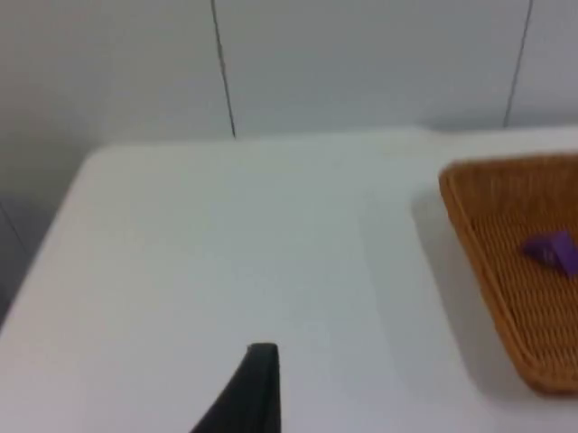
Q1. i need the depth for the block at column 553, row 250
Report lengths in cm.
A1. Approx. 56.3 cm.

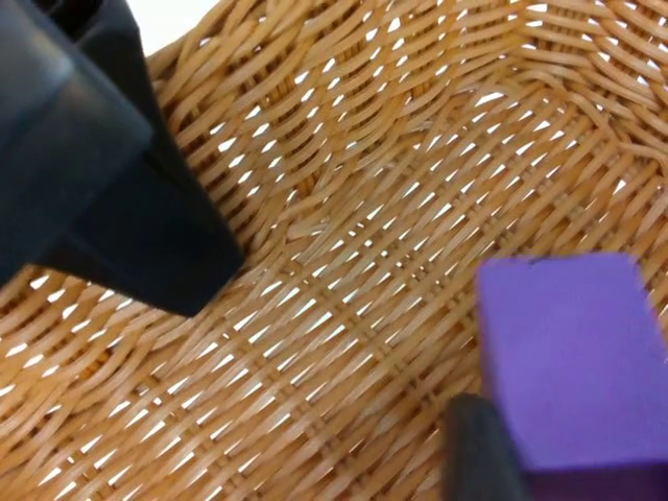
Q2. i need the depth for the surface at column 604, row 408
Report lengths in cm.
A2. Approx. 10.6 cm.

